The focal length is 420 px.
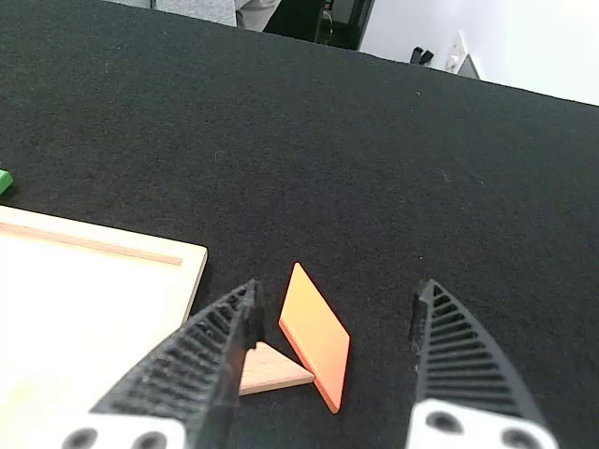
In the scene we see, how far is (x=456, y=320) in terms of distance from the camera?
0.109m

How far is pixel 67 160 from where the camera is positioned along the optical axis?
24.9cm

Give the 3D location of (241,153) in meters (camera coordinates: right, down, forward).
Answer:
(-0.034, -0.041, 0.271)

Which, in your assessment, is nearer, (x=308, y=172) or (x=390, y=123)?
(x=308, y=172)

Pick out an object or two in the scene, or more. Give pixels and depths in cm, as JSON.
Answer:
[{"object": "small wood-coloured triangle", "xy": [272, 369], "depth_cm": 18.2}, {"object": "orange parallelogram", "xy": [314, 338], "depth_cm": 19.0}]

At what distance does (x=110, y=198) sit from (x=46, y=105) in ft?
0.314

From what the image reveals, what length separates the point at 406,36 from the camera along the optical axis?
1.074m

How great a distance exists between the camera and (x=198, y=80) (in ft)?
1.031

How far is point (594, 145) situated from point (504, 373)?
31.7 cm

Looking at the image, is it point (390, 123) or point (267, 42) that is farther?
point (267, 42)

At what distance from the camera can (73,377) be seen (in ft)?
0.577

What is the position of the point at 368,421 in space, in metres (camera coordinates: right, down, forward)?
(0.031, 0.085, 0.179)

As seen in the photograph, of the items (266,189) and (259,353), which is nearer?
(259,353)

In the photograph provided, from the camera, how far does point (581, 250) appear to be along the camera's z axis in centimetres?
25.7

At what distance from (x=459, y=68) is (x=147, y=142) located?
86.6cm

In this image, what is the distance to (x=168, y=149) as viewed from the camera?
265 millimetres

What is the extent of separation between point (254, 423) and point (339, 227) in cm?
11.3

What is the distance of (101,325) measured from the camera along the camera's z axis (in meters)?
0.191
